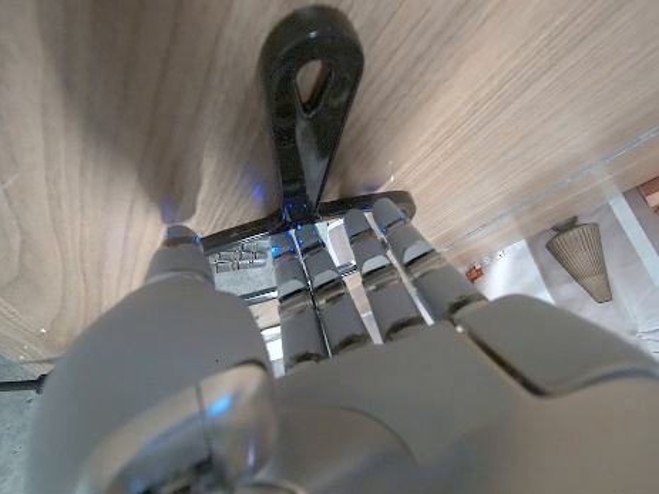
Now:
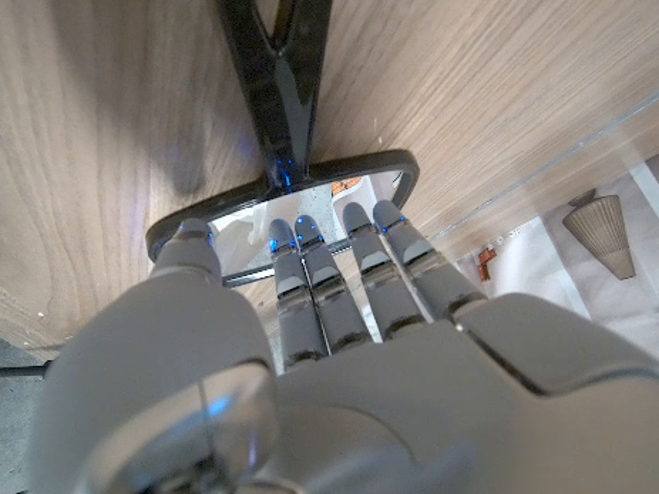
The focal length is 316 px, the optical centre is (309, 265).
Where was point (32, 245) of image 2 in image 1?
[51, 269]
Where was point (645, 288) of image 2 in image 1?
[621, 311]
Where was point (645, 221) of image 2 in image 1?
[621, 248]
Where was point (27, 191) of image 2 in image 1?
[60, 223]
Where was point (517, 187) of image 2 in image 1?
[507, 215]
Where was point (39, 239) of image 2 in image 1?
[60, 264]
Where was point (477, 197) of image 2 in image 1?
[471, 223]
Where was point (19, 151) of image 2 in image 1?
[62, 189]
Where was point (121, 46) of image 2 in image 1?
[177, 104]
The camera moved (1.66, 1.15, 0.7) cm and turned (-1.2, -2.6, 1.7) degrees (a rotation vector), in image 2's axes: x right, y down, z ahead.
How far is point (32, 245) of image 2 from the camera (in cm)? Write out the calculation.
In image 1: (51, 269)
Lens distortion: small
Without the rotation = (51, 269) rotated by (1.2, 2.6, -1.7) degrees = (74, 270)
Shift in x = 74 − 32 = 42 px
Pixels from centre = 74 − 309 = -235 px
Depth = (focal length × move right − pixels from centre × move ahead) / shift = (316 × 1.66 − (-235) × 0.7) / 42 = (524.56 − (-164.5)) / 42 = 689.06 / 42 = 16.4 cm
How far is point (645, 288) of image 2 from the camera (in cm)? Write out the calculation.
In image 1: (621, 311)
Lens distortion: small
Without the rotation = (621, 311) rotated by (1.2, 2.6, -1.7) degrees = (651, 296)
Shift in y = 296 − 288 = 8 px, too small to triangulate
Estimated depth ≈ 47.3 cm
